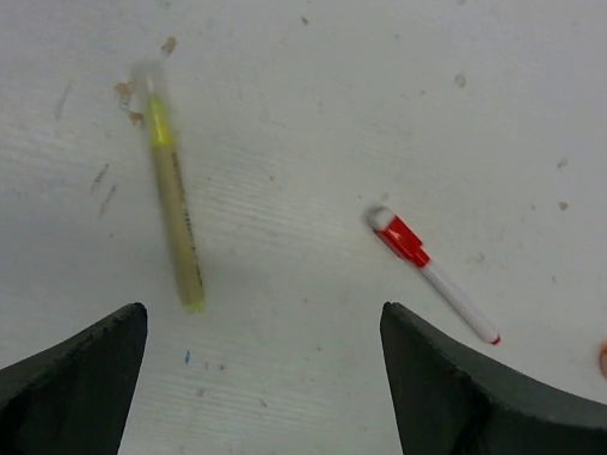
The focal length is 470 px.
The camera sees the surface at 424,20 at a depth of 0.26 m.
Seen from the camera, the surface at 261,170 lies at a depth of 0.24 m.
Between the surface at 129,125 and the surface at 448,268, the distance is 0.19 m.
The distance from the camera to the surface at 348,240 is 0.25 m.
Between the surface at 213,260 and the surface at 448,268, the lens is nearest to the surface at 213,260.
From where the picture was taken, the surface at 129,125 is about 0.22 m away.
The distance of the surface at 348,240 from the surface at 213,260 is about 0.07 m.
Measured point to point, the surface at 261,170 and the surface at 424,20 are 0.13 m apart.
